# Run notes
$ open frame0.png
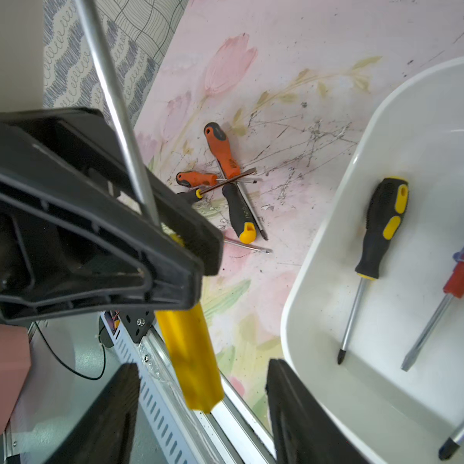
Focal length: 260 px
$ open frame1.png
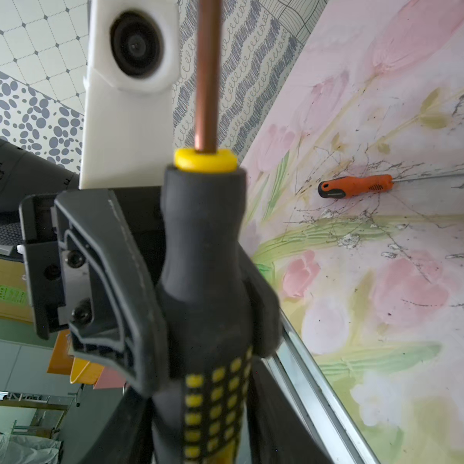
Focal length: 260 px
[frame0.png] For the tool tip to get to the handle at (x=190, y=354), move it 0.2 inches left, 0.3 inches up and 0.1 inches forward.
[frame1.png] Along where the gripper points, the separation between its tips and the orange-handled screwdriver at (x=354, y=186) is 9.4 inches.
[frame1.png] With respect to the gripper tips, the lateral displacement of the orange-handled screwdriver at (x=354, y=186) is 7.2 inches right.
